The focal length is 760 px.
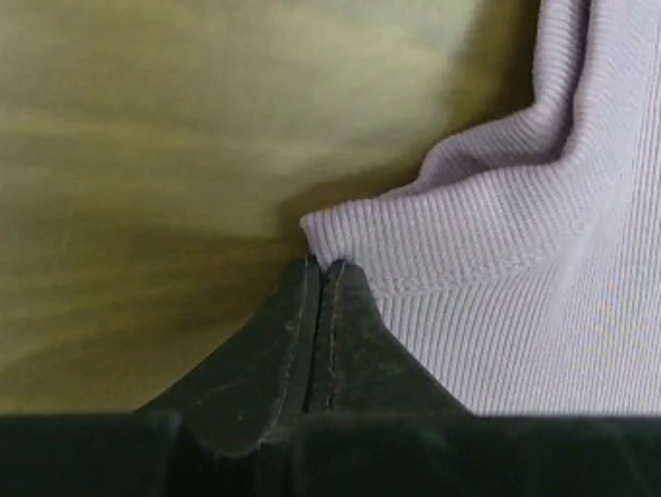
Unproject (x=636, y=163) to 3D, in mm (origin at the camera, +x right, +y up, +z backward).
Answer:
(70, 19, -169)

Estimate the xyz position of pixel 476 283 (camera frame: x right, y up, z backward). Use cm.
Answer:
(3.1, -0.7, -15.9)

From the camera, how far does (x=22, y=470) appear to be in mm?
33

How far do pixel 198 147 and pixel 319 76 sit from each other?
2.7 centimetres

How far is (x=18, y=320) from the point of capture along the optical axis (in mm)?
141

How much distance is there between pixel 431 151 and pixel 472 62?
0.020 meters

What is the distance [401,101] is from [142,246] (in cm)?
5.8

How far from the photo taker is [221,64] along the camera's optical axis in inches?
5.35

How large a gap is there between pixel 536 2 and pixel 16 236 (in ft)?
0.365

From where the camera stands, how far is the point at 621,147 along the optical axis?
0.163m

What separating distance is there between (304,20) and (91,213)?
0.052m

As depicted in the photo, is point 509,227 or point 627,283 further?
point 627,283

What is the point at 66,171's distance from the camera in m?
0.134

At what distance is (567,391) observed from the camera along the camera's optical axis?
185mm

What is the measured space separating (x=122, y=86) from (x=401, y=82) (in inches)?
2.10

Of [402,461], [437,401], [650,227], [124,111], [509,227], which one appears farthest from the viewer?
[650,227]

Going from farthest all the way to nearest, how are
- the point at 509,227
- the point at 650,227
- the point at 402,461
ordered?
the point at 650,227, the point at 509,227, the point at 402,461

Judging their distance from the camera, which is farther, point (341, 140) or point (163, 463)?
point (341, 140)

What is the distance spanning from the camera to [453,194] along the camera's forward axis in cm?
15.0

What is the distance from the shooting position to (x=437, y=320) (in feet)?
0.531

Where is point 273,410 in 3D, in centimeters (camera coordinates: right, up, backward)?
(-0.6, -1.6, -7.8)

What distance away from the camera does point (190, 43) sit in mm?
133

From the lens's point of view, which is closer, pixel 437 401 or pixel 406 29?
pixel 437 401
